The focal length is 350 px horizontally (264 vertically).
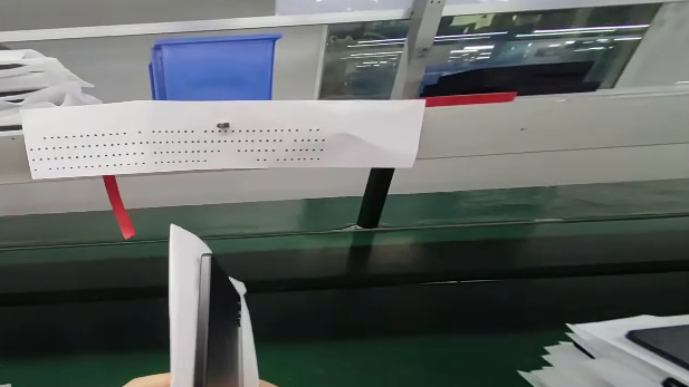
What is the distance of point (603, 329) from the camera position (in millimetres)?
388

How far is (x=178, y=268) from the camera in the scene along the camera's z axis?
18.8 centimetres

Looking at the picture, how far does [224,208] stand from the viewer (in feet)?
5.54

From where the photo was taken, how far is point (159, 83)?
0.55 metres

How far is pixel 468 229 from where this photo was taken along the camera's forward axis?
4.268 ft

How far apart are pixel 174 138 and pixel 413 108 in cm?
17.8

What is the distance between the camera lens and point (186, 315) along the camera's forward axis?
0.572ft

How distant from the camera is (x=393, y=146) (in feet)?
1.05

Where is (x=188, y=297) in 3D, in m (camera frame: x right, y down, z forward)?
(-0.083, 0.080, 0.183)

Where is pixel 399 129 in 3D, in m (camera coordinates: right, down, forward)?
(0.032, -0.060, 0.320)

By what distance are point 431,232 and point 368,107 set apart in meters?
1.03

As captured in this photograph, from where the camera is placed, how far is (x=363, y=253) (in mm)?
1264

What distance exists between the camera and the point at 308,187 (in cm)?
138.6

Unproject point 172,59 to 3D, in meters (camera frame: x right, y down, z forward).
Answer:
(-0.261, -0.291, 0.550)
